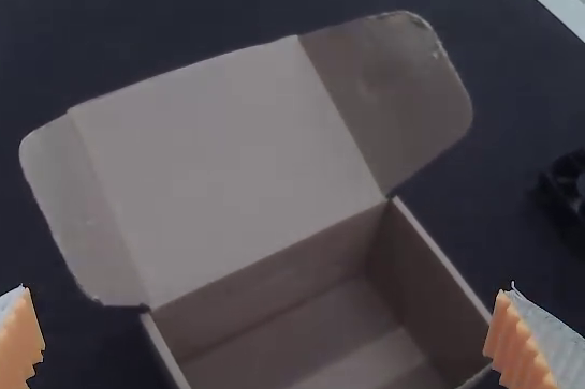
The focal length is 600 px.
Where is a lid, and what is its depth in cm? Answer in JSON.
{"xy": [178, 178], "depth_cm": 33.8}
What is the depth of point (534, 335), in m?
0.113
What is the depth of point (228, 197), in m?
0.343
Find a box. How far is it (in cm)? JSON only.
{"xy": [209, 194], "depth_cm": 34.0}
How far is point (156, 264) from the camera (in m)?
0.322
